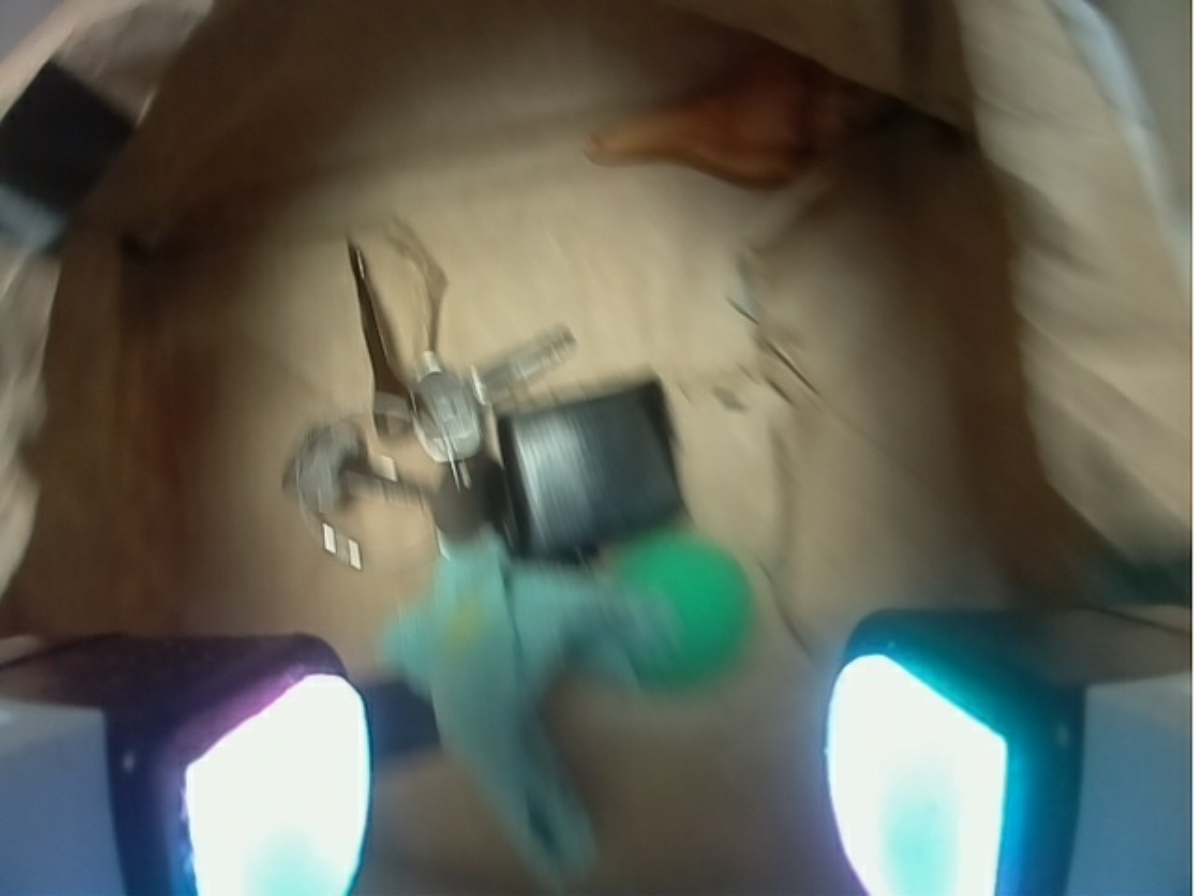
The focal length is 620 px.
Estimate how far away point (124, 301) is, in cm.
19.0
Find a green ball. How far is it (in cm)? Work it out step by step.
Location: (678, 570)
Edge pixels: (673, 533), (703, 682)
Size in pixels = sqrt((703 - 673)^2 + (682 - 533)^2) = 152 px
Real size ≈ 4.0 cm
Distance from the camera = focal length * real size / size in pixels = 620 * 4.0 / 152 = 16.3 cm
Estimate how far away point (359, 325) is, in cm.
19.5
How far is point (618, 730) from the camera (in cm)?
19.0
